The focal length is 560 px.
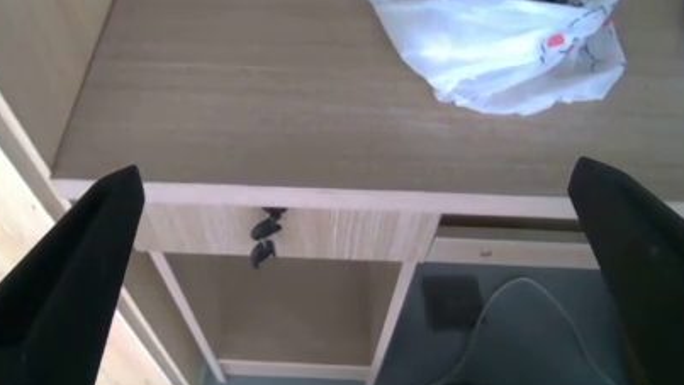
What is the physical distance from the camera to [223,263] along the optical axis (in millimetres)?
1057

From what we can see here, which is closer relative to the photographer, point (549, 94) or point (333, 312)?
point (549, 94)

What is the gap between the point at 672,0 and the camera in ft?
1.966

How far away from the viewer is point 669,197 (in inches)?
17.88

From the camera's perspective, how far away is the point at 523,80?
18.42 inches

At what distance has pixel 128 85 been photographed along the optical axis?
1.601 feet

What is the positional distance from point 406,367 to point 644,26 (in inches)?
29.28

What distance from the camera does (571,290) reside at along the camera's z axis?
3.931 feet

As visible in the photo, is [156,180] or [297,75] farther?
[297,75]

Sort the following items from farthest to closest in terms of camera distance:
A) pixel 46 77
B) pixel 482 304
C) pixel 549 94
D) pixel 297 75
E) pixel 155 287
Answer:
1. pixel 482 304
2. pixel 155 287
3. pixel 297 75
4. pixel 549 94
5. pixel 46 77

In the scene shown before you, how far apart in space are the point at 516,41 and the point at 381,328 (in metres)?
0.501

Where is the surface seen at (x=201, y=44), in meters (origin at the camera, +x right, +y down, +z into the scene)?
(-0.133, -0.140, 0.524)

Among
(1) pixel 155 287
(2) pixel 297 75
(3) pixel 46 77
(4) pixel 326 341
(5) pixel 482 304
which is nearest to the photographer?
(3) pixel 46 77

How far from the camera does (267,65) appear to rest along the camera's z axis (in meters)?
0.513

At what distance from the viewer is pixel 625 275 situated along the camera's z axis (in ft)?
0.379

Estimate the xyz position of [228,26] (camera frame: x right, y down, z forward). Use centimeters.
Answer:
(-11.0, -16.2, 54.0)

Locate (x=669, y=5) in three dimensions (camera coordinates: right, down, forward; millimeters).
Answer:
(335, -191, 594)

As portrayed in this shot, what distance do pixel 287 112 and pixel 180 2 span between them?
7.32 inches

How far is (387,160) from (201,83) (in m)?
0.182

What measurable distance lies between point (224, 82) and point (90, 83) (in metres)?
0.120

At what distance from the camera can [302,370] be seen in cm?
101.2

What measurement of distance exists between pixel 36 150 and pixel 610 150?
460mm

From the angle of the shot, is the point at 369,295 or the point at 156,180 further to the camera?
the point at 369,295
